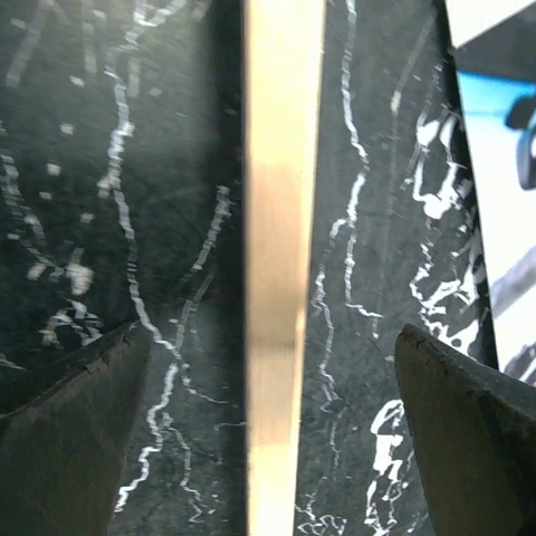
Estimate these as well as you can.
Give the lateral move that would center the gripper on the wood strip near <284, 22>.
4 mm right
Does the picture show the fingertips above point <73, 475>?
yes
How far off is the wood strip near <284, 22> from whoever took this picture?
121 mm
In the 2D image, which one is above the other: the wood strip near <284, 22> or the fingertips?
the wood strip near <284, 22>
